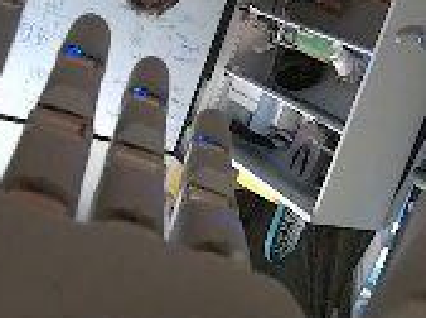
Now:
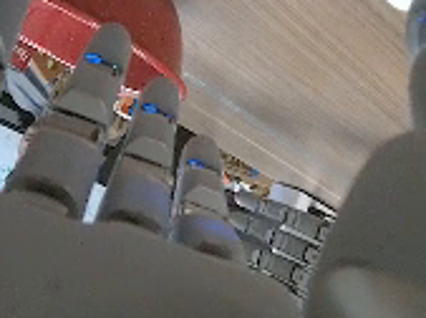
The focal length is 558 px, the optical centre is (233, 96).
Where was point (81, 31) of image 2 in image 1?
out of view
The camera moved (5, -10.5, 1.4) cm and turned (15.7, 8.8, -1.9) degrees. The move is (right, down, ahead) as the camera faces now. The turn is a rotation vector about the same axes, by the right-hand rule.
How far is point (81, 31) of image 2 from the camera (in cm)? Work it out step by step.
Match in image 1: out of view, so can't triangulate
Depth by eye ≈ 41.2 cm
